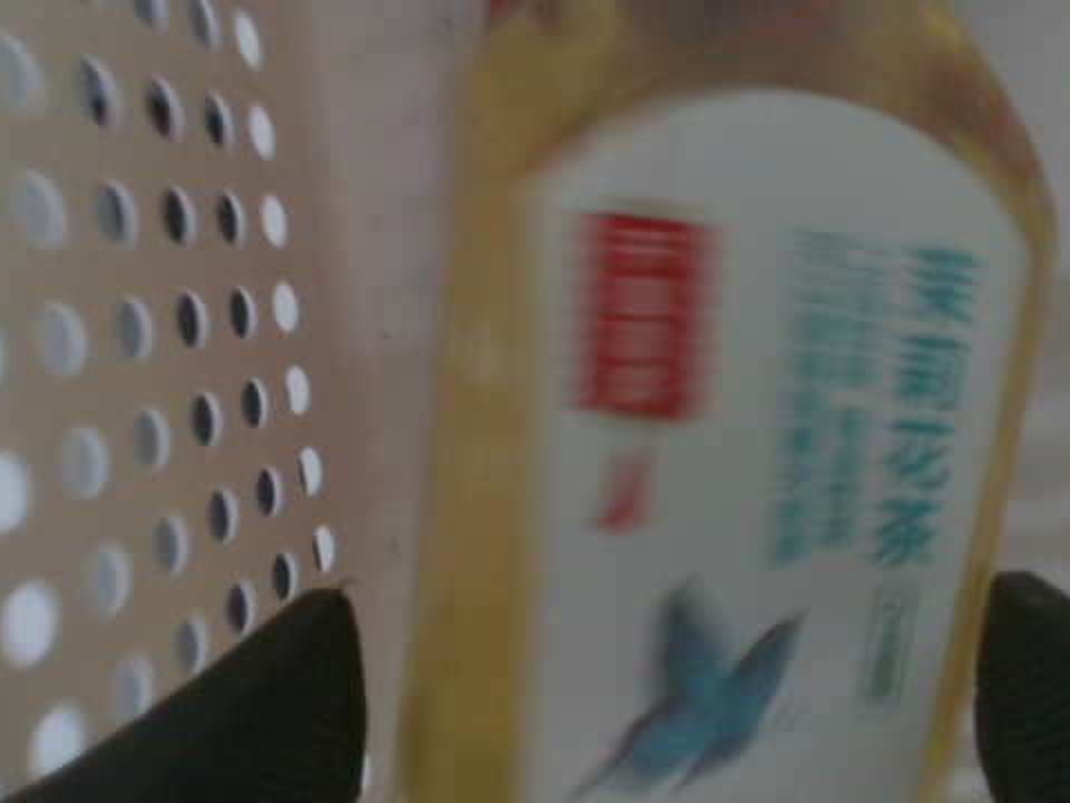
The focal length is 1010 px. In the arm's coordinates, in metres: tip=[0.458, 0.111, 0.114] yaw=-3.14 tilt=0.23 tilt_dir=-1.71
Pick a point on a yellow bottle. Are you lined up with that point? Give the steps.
Yellow bottle: at (734, 424)
Where the gripper would land: (666, 658)
Error right in the picture: about 0.009 m
Error up in the picture: about 0.028 m
Picture right, in the arm's axes = (cos(yaw), sin(yaw)) = (cos(-3.14), sin(-3.14)) = (-1.000, -0.002)
Picture up, in the arm's axes = (-sin(yaw), cos(yaw)) = (0.002, -1.000)
Move = error right * picture right + error up * picture up = 0.009 * (-1.000, -0.002) + 0.028 * (0.002, -1.000) = (-0.009, -0.028) m
Target = tip + move = (0.458, 0.111) + (-0.009, -0.028) = (0.449, 0.083) m
Distance to move = sqrt((-0.009)^2 + (-0.028)^2) = 0.029 m
Lined up (within 0.02 m)? 0.029 >= 0.02, so no
